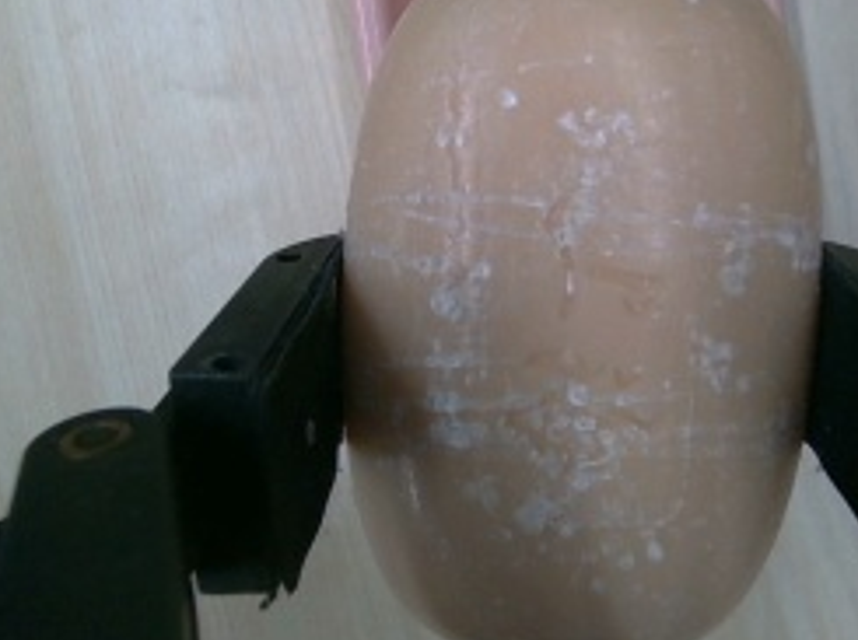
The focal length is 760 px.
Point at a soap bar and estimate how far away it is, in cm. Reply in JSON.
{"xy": [586, 218], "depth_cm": 7.6}
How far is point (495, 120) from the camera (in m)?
0.08
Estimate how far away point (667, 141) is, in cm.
7.6
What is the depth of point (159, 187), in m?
0.19
